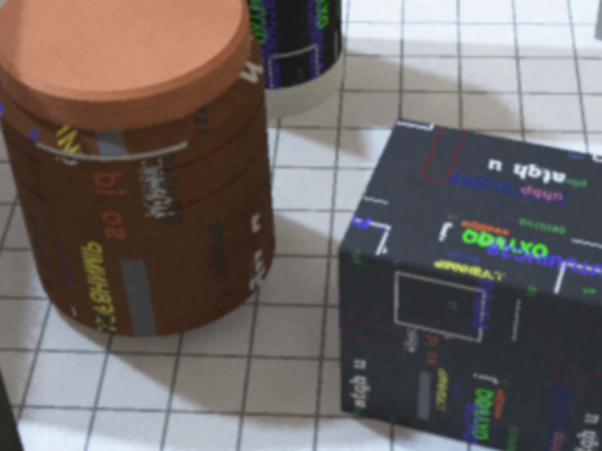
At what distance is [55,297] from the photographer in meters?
0.463

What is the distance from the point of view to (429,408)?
419 mm

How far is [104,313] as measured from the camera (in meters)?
0.450

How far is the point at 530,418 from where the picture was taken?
0.406 meters

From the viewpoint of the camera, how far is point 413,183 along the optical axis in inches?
15.83

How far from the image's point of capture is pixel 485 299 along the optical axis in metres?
0.377

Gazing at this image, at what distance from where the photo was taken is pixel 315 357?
17.87 inches

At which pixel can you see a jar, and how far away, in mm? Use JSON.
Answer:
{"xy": [137, 139], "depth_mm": 399}

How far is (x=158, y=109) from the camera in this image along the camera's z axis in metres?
0.394
